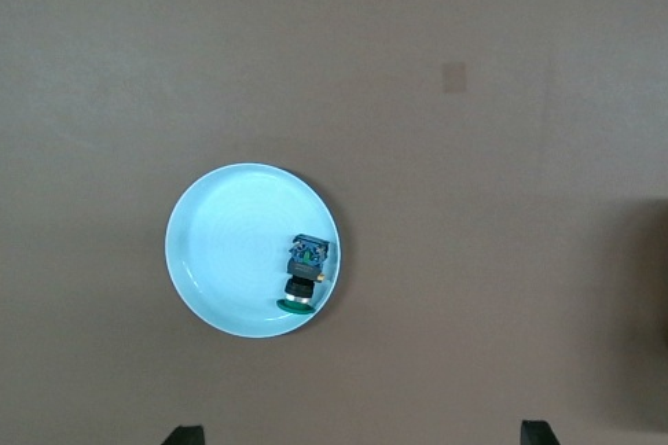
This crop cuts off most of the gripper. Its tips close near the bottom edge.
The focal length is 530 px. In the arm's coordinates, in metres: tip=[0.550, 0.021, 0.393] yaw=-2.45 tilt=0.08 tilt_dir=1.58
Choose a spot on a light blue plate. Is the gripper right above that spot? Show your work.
Light blue plate: at (235, 221)
Going straight down, the gripper lands at: (410, 232)
Offset right in the picture: about -0.185 m
Offset up in the picture: about 0.014 m
Picture right, in the arm's axes = (cos(yaw), sin(yaw)) = (cos(-2.45), sin(-2.45)) = (-0.770, -0.638)
Picture up, in the arm's axes = (-sin(yaw), cos(yaw)) = (0.638, -0.770)
Move = offset right * picture right + offset up * picture up = -0.185 * (-0.770, -0.638) + 0.014 * (0.638, -0.770) = (0.151, 0.107) m
Goal = tip + move = (0.550, 0.021) + (0.151, 0.107) = (0.701, 0.128) m
Length of the move = sqrt(0.151^2 + 0.107^2) = 0.185 m
Lined up (within 0.02 m)? 0.185 >= 0.02, so no
